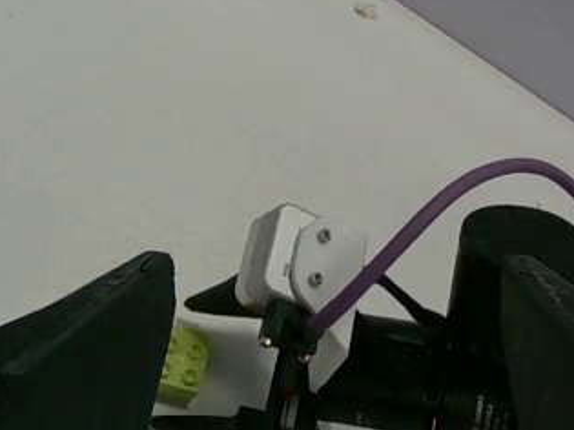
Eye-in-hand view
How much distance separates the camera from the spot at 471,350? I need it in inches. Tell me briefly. 12.9 in.
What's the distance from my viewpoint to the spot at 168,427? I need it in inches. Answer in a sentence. It's about 15.6 in away.
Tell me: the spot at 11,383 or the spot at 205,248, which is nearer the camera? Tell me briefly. Going with the spot at 11,383.
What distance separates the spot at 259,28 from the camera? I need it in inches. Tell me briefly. Looks like 25.3 in.
